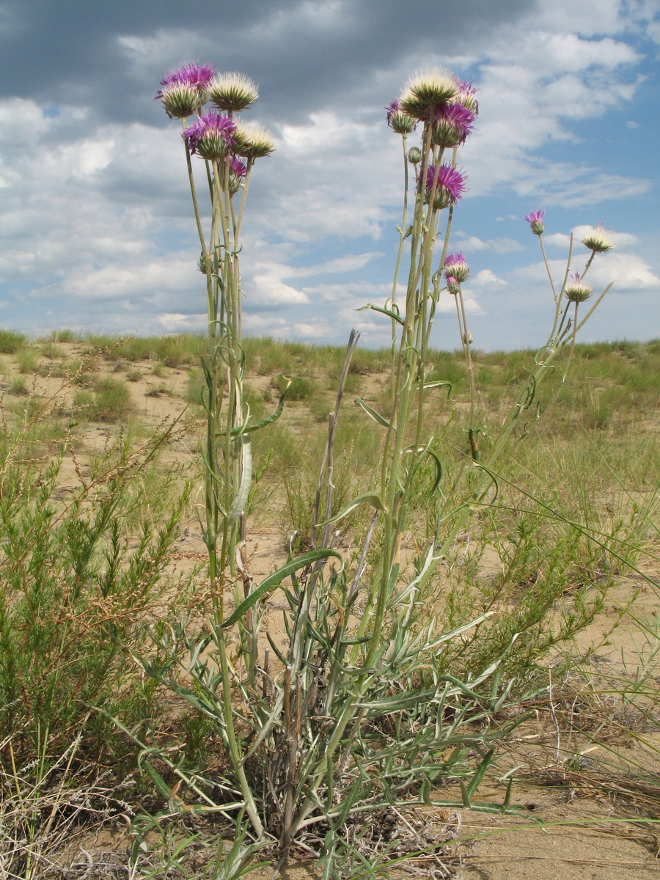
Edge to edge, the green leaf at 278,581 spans 11 millimetres.
